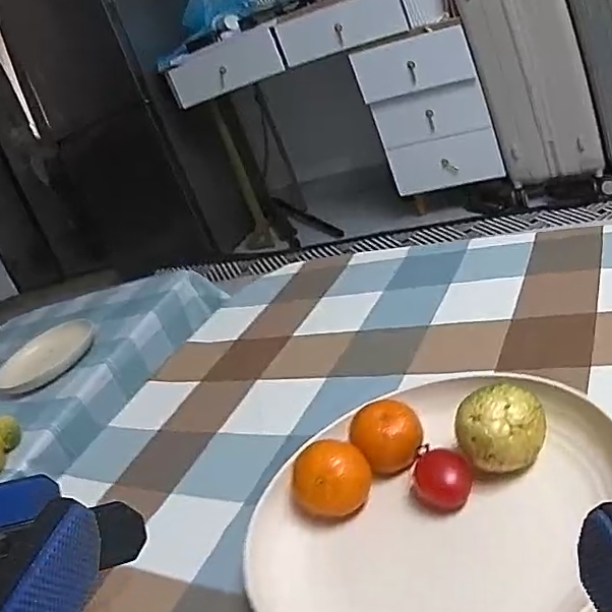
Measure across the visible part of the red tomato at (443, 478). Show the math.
Actual size ≈ 3.1 cm
Edges: (413, 469), (471, 488)
Size in pixels = √((471 - 413)² + (488 - 469)²) = 61 px
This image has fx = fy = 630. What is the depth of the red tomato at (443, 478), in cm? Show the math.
Distance from the camera = focal length × actual size / size in pixels = 630 × 3.1 / 61 = 32.0 cm
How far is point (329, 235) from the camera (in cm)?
218.1
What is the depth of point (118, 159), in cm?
220.1
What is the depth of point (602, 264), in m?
0.477
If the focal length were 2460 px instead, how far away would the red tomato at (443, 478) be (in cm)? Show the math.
Distance from the camera = focal length × actual size / size in pixels = 2460 × 3.1 / 61 = 125.0 cm
